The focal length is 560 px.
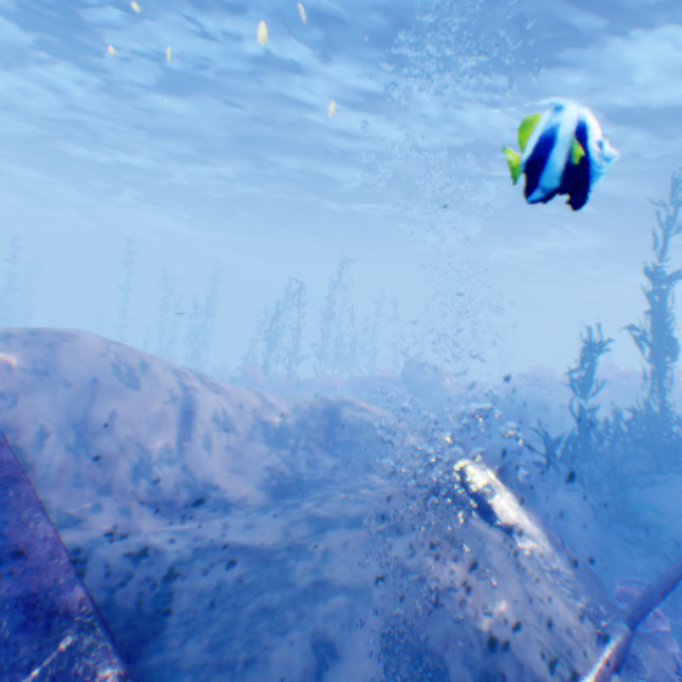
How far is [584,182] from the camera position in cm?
224

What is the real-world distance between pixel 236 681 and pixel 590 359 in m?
9.84

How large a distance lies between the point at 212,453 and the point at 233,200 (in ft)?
111

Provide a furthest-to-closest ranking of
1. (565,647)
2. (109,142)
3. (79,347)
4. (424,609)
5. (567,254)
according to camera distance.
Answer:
(567,254), (109,142), (79,347), (565,647), (424,609)

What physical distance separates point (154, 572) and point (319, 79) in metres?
17.4

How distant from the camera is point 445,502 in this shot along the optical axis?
6.81m

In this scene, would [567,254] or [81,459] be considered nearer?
[81,459]

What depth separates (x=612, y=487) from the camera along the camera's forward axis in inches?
430

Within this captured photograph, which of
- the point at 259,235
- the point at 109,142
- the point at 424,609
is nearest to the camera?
the point at 424,609

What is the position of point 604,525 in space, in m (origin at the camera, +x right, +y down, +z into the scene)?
(4.85, 3.30, 10.55)

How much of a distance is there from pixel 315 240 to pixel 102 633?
1908 inches

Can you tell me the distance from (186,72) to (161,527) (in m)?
18.2

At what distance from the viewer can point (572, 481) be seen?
37.4 ft

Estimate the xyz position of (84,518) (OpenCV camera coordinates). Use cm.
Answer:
(-282, 191, 669)

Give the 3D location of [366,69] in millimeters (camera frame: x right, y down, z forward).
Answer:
(851, -9052, 17494)

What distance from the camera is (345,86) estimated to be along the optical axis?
19000 mm

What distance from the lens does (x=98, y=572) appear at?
564 centimetres

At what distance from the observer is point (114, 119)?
26.2m

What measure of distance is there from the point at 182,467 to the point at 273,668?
13.3 ft

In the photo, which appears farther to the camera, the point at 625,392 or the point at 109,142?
the point at 109,142

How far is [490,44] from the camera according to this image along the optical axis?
1493 cm

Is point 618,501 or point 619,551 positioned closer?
point 619,551

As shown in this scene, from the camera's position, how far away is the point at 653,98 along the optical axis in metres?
16.6
